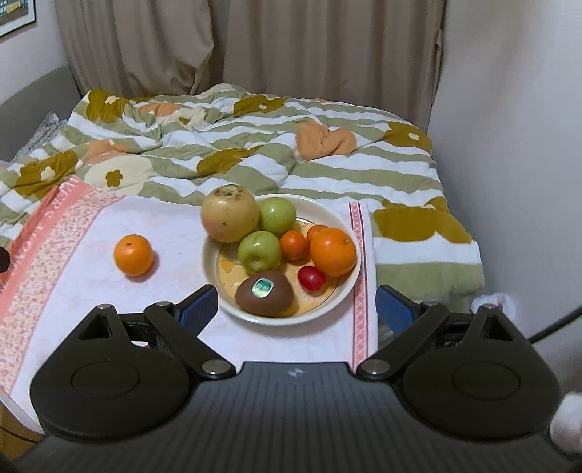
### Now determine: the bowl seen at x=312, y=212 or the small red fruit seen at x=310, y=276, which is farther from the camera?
the bowl

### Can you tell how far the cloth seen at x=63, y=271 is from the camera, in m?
approximately 0.324 m

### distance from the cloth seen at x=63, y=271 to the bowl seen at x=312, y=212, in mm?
approximately 428 mm

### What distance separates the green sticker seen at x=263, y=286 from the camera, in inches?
approximately 11.0 in

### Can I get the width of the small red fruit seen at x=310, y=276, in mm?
approximately 34 mm

